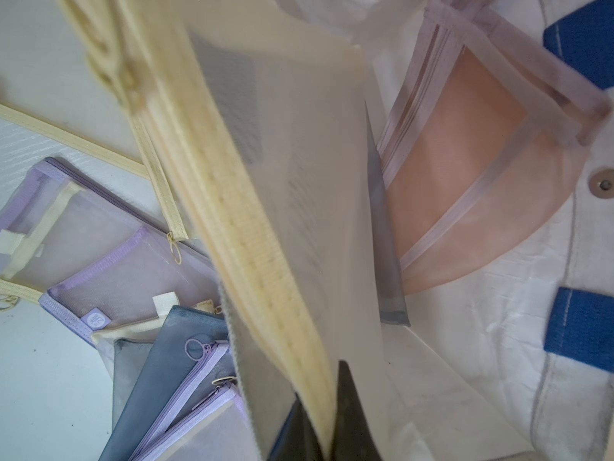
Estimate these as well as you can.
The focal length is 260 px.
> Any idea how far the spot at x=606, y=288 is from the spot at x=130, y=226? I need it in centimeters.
39.6 cm
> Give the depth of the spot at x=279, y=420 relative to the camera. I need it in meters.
0.101 m
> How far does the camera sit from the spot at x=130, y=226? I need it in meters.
0.296 m
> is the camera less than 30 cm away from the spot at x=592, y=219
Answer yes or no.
yes
